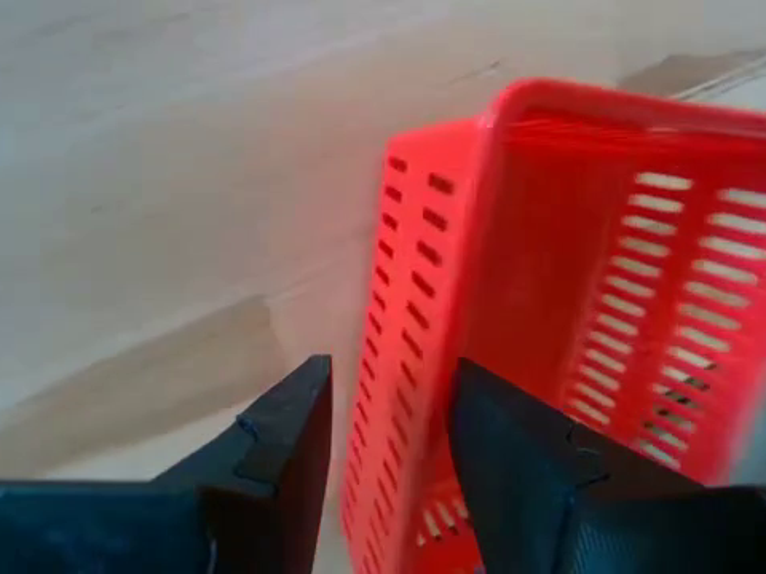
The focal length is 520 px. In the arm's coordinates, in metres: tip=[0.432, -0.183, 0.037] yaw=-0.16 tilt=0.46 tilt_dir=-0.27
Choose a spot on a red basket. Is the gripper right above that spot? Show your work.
Red basket: at (607, 217)
Spot straight below the gripper: (311, 299)
Offset right in the image ≈ 0.104 m
Offset up in the image ≈ 0.016 m
Image right, in the arm's axes = (cos(yaw), sin(yaw)) = (cos(-0.16), sin(-0.16)) = (0.987, -0.159)
Image up, in the arm's axes = (-sin(yaw), cos(yaw)) = (0.159, 0.987)
Move = offset right × image right + offset up × image up = 0.104 × (0.987, -0.159) + 0.016 × (0.159, 0.987) = (0.105, -0.001) m
Goal = tip + move = (0.432, -0.183) + (0.105, -0.001) = (0.537, -0.184) m
Distance to move = √(0.105² + (-0.001)²) = 0.105 m
Lined up (within 0.02 m)? 0.105 ≥ 0.02, so no
